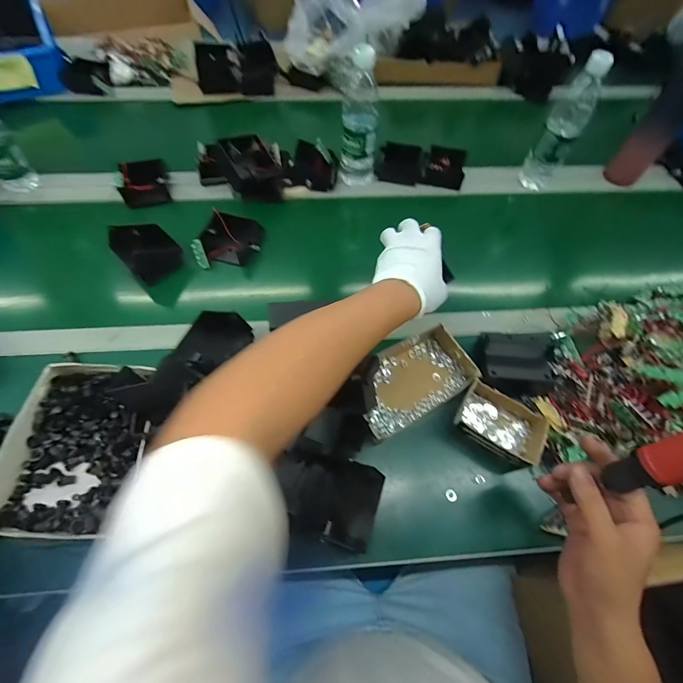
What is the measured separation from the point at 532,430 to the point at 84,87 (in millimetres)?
1203

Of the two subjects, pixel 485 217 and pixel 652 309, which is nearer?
pixel 652 309

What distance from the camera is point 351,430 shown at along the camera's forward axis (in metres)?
0.432

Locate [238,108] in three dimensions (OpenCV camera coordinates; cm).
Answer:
(-26.5, -59.8, 89.2)

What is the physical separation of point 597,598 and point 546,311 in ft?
1.299

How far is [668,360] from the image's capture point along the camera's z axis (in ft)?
1.523

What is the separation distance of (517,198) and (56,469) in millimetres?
956

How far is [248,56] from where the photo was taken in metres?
0.836

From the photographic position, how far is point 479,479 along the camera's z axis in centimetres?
44.8

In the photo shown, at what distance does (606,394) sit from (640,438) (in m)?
0.063

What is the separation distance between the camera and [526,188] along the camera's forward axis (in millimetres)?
754

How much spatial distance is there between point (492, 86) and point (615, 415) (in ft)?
2.930

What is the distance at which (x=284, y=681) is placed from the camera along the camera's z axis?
352mm

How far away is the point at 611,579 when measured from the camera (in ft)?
0.970

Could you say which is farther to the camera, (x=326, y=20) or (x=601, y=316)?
(x=326, y=20)

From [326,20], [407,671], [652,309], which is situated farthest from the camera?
[326,20]

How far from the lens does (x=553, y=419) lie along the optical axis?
1.514ft

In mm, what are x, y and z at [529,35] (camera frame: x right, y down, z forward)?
(556, -906, 1032)

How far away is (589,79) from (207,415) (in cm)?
76.9

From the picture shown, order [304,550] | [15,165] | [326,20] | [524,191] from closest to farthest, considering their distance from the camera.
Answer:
1. [304,550]
2. [15,165]
3. [524,191]
4. [326,20]

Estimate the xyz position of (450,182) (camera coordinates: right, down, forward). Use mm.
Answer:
(231, -337, 740)

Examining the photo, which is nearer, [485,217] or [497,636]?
[497,636]

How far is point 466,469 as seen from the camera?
0.458 metres
